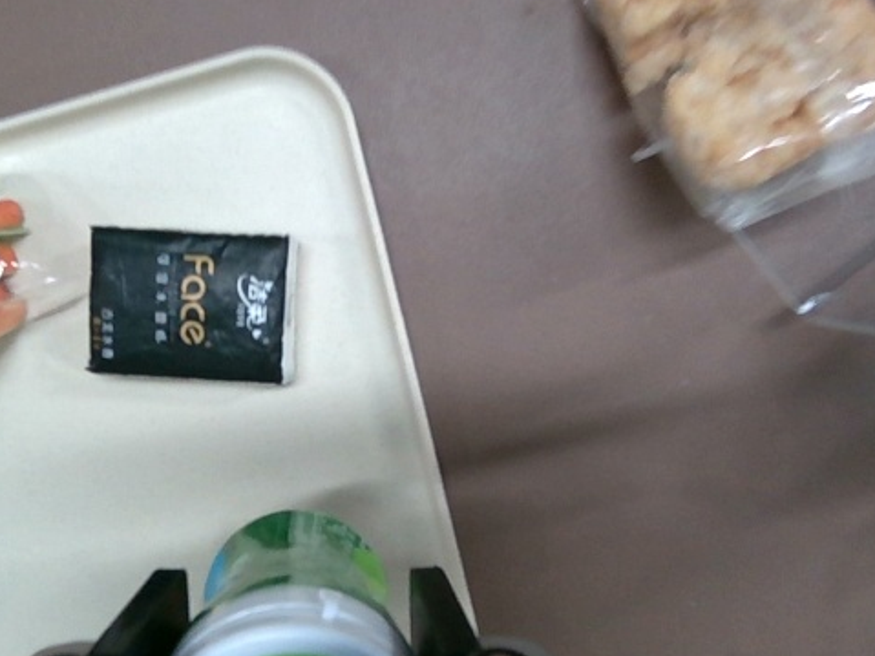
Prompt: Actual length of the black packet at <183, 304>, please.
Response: 7.2 centimeters

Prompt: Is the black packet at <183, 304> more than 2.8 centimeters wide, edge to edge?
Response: yes

